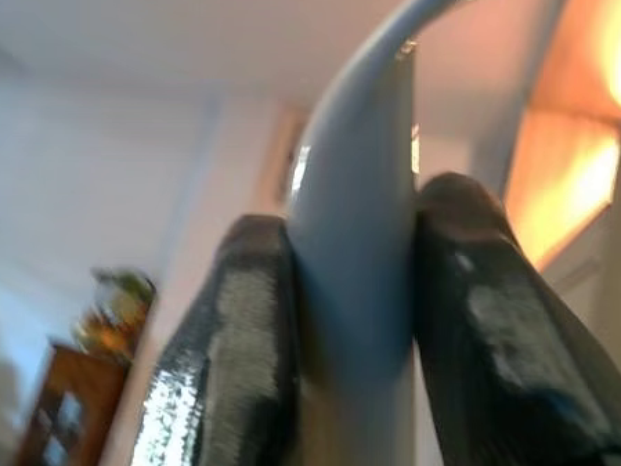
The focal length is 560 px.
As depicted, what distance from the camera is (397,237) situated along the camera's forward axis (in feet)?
0.272

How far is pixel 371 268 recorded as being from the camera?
0.082 metres

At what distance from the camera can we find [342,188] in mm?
81

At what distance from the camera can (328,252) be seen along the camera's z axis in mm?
80

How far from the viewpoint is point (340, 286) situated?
0.266 feet

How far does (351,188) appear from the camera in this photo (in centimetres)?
8.1

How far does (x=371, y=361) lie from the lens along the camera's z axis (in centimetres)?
8.9

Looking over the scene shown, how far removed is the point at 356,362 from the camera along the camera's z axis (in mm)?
89

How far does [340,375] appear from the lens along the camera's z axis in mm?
90
